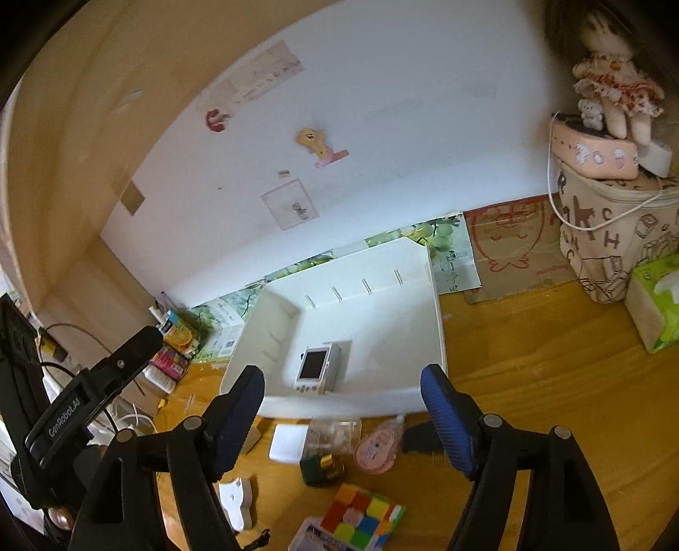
lens-to-spot at pixel (461, 365) distance - 302 millimeters
depth to the spot at pixel (240, 279) - 523 millimeters
camera-to-spot at pixel (340, 482) distance - 265 millimeters
nearer to lens (the spot at pixel (403, 260) / the spot at pixel (125, 340)) - the spot at pixel (403, 260)
Euclidean distance the spot at pixel (240, 279) to the spot at pixel (423, 472) - 480 millimeters
depth to the spot at pixel (546, 197) - 287 millimeters
the spot at pixel (423, 472) depth from viewpoint - 233 millimeters
